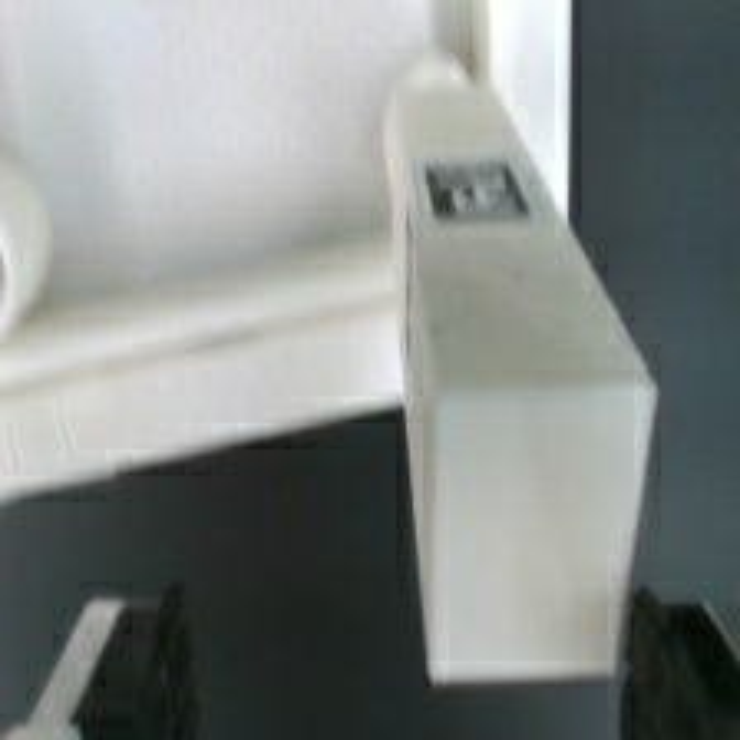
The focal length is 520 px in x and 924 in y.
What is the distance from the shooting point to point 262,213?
0.208 m

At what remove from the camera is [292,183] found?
0.676 feet

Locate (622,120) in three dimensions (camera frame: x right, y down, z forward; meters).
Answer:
(0.099, -0.055, 0.209)

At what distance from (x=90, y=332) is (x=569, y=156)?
18.7 centimetres

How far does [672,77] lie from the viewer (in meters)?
0.206

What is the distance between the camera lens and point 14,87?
193mm

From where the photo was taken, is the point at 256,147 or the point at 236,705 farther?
the point at 236,705

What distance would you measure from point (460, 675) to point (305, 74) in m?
0.148

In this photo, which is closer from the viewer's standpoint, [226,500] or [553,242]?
[553,242]

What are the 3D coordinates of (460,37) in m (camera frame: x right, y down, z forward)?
(0.032, -0.069, 0.197)

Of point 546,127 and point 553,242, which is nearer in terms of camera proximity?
point 553,242

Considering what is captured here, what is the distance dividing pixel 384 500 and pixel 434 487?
0.160 m

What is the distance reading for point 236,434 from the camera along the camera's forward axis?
200 millimetres

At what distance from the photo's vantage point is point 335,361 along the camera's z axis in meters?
0.196

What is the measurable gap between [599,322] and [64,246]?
201 mm

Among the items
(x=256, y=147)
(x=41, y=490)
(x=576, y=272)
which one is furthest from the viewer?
(x=41, y=490)

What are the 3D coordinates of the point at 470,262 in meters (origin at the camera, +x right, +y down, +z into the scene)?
(0.018, -0.011, 0.101)

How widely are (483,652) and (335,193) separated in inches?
5.54

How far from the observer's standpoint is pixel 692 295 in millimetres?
226

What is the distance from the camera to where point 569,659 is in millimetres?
89

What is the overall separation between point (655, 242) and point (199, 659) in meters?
0.232

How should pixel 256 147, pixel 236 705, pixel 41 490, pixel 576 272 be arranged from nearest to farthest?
1. pixel 576 272
2. pixel 256 147
3. pixel 41 490
4. pixel 236 705

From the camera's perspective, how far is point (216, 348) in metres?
0.193
